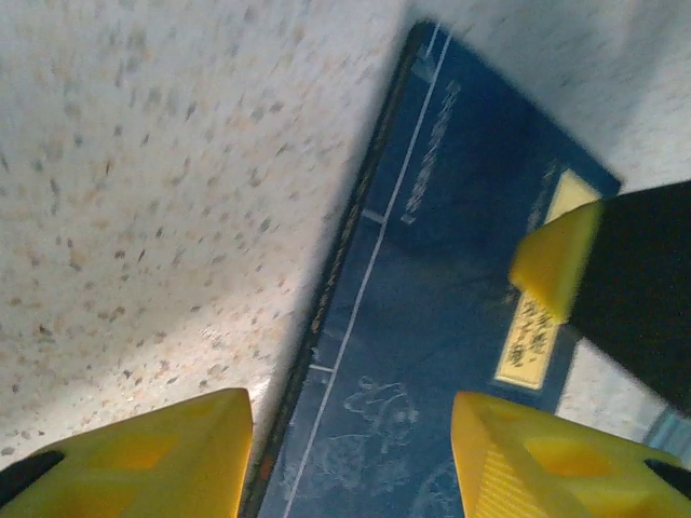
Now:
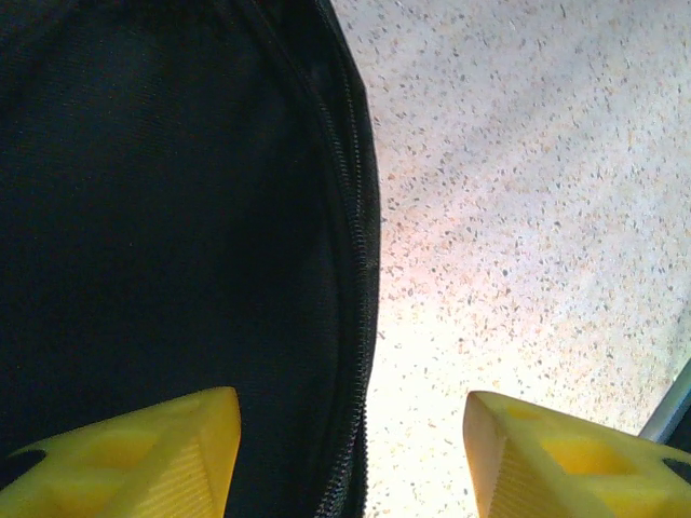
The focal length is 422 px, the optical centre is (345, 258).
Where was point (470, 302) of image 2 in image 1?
out of view
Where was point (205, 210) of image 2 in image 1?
out of view
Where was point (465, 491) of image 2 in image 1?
out of view
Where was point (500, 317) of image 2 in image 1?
out of view
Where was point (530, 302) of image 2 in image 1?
out of view
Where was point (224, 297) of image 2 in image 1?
out of view
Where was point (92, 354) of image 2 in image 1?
out of view
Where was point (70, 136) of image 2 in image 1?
out of view
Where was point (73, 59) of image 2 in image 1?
out of view
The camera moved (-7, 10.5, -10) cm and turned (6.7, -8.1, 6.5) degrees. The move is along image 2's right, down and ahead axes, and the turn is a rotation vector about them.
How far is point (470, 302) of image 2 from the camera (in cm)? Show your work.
Match in image 1: out of view, so can't triangulate
Depth ≈ 22.4 cm
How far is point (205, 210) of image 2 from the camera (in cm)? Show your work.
Match in image 1: out of view, so can't triangulate
Depth ≈ 16.0 cm
